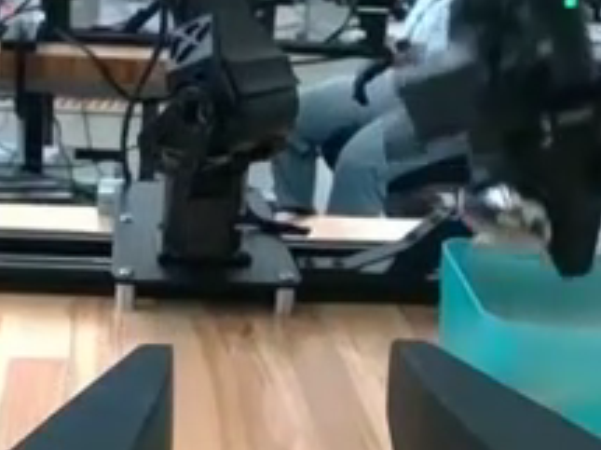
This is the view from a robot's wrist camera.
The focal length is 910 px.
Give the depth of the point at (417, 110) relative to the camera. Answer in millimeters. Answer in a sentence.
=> The distance from the camera to the point at (417, 110) comes out to 443 mm.
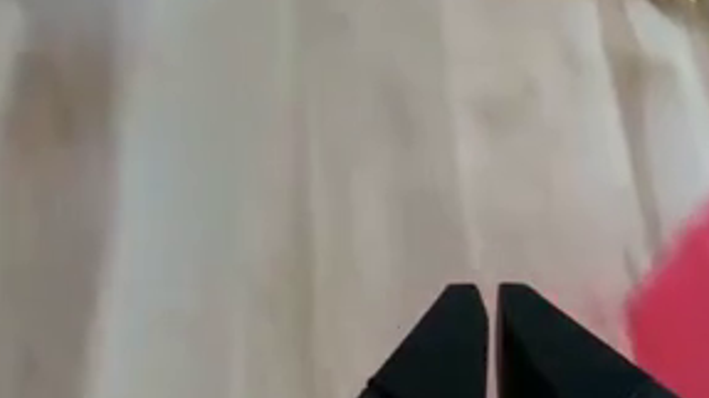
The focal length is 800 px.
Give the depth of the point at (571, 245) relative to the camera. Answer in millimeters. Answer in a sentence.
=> The distance from the camera to the point at (571, 245) comes out to 336 mm.
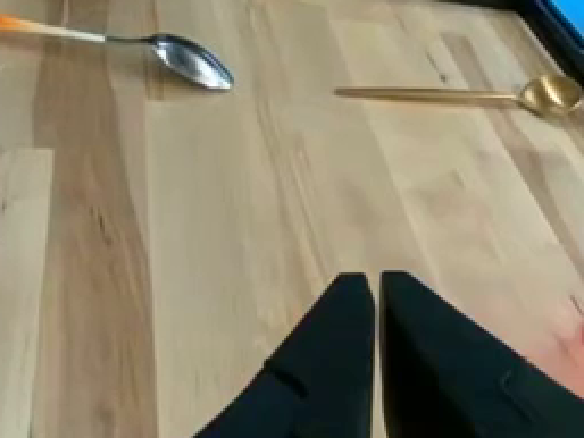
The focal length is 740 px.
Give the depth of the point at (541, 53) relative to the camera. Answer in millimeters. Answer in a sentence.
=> The distance from the camera to the point at (541, 53) comes out to 568 mm.
